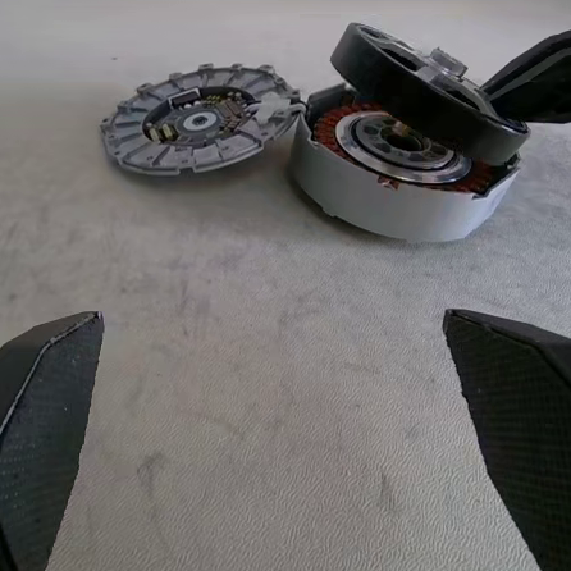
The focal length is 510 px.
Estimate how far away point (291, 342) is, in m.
0.159
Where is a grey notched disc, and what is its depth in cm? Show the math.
Position in the image: (199, 120)
Endpoints: (106, 147), (297, 91)
Span in pixels = sqrt((297 - 106)**2 + (147 - 91)**2) = 199 px
True span ~ 9.0 cm
Depth = focal length * true span / span in pixels = 510 * 9.0 / 199 = 23.1 cm
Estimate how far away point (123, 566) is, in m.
0.109
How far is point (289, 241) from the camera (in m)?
0.197
